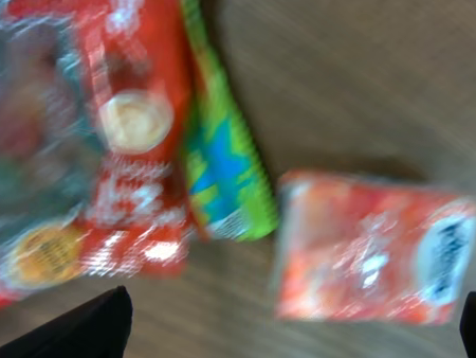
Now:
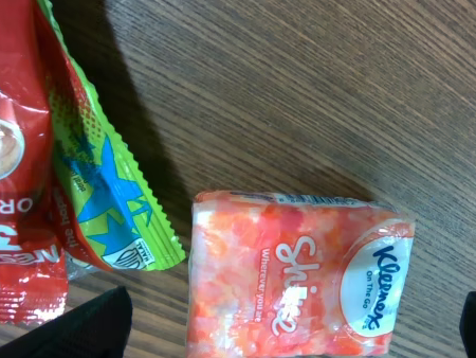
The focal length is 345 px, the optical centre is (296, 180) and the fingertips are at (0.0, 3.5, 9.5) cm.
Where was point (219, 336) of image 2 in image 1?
[308, 296]
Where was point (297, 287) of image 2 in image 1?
[377, 256]
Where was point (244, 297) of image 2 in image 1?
[332, 262]
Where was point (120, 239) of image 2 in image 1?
[223, 209]
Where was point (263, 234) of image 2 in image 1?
[350, 208]
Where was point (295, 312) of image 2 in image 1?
[374, 278]
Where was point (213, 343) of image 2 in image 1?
[302, 302]
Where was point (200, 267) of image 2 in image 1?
[295, 234]
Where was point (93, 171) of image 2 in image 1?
[210, 148]
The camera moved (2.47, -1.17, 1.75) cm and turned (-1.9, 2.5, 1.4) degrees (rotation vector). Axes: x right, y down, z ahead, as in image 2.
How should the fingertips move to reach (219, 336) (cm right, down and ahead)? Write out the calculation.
In image 1: (308, 296)
Lens distortion: small
Without the rotation = (308, 296) rotated by (1.9, -2.5, -1.4) degrees = (296, 283)
Disparity in x = 296 − 219 = 77 px
Pixels from centre = 296 − 296 = 0 px
Depth = (focal length × move right − pixels from centre × move ahead) / disparity = (345 × 2.47 − 0 × 1.75) / 77 = (852.15 − 0) / 77 = 852.15 / 77 = 11.1 cm
Right of the camera = (x − centre x) × depth / focal length = (219 − 296) × 11.1 / 345 = -2.5 cm
Down from the camera = (y − centre y) × depth / focal length = (336 − 180) × 11.1 / 345 = 5.0 cm
From the fingertips = (right, down, depth) − fingertips = (-2.5, 5.0, 11.1) − (0.0, 3.5, 9.5) = (-2.5, 1.5, 1.6) cm
Would closing now pinch that exact spot? no
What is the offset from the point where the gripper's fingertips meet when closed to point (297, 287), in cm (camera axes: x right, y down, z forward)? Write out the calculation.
In image 1: (377, 256)
Lens distortion: small
Without the rotation = (377, 256) rotated by (1.9, -2.5, -1.4) degrees = (362, 242)
Disparity in x = 362 − 297 = 65 px
Pixels from centre = 362 − 296 = 66 px
Depth = (focal length × move right − pixels from centre × move ahead) / disparity = (345 × 2.47 − 66 × 1.75) / 65 = (852.15 − 115.5) / 65 = 736.65 / 65 = 11.3 cm
Right of the camera = (x − centre x) × depth / focal length = (297 − 296) × 11.3 / 345 = 0.0 cm
Down from the camera = (y − centre y) × depth / focal length = (287 − 180) × 11.3 / 345 = 3.5 cm
From the fingertips = (right, down, depth) − fingertips = (0.0, 3.5, 11.3) − (0.0, 3.5, 9.5) = (0.0, 0.0, 1.8) cm
Would closing now pinch that exact spot? no
